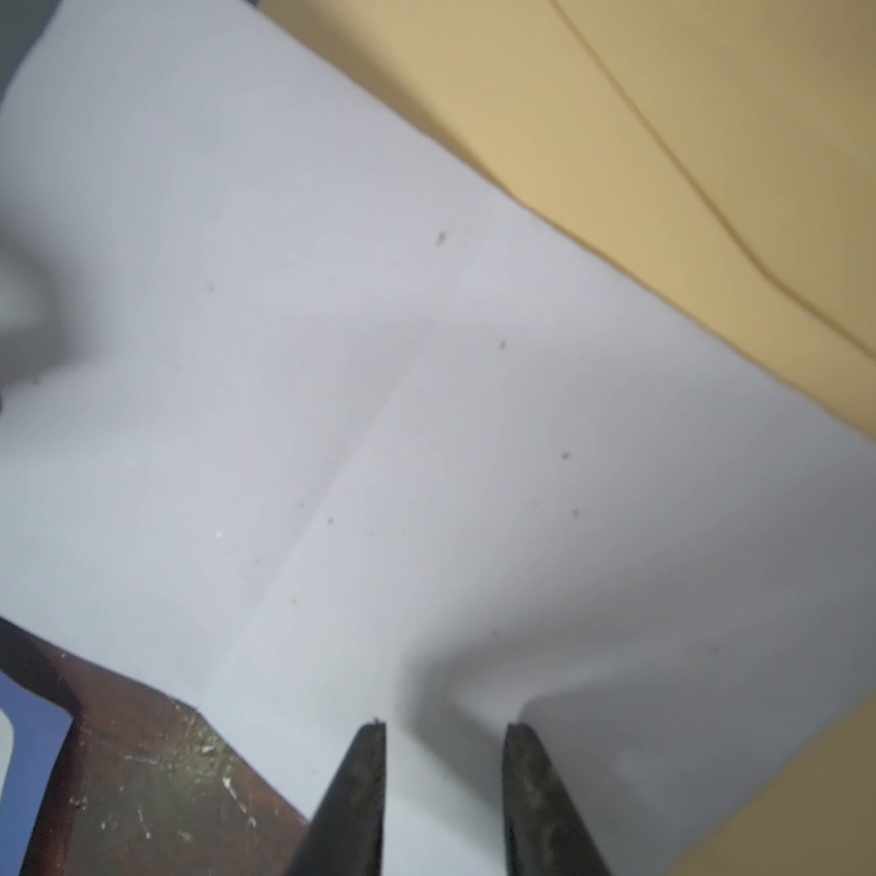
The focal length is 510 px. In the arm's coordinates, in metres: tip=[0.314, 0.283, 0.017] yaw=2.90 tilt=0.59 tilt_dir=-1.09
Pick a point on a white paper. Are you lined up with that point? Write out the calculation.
White paper: pixel (368, 464)
Spot straight below the gripper: (454, 734)
Offset right in the image: about -0.014 m
Offset up in the image: about 0.049 m
Image right, in the arm's axes = (cos(yaw), sin(yaw)) = (cos(2.90), sin(2.90)) = (-0.971, 0.239)
Image up, in the arm's axes = (-sin(yaw), cos(yaw)) = (-0.239, -0.971)
Move = offset right * image right + offset up * image up = -0.014 * (-0.971, 0.239) + 0.049 * (-0.239, -0.971) = (0.002, -0.051) m
New position = tip + move = (0.314, 0.283) + (0.002, -0.051) = (0.316, 0.232) m
Distance to move = sqrt(0.002^2 + (-0.051)^2) = 0.051 m
Lined up (within 0.02 m)? 0.051 >= 0.02, so no
